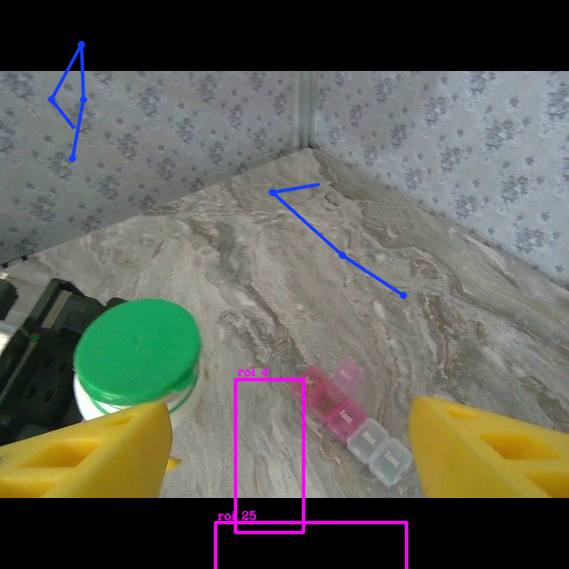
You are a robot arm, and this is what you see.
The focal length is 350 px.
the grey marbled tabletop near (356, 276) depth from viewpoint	54.4 centimeters
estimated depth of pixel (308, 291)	52.2 centimeters
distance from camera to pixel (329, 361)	44.2 centimeters
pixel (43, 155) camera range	56.0 centimeters
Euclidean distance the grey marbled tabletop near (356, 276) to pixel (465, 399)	22.7 centimeters
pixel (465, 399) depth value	40.7 centimeters
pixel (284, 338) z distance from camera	46.6 centimeters
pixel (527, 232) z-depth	55.0 centimeters
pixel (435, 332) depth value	47.3 centimeters
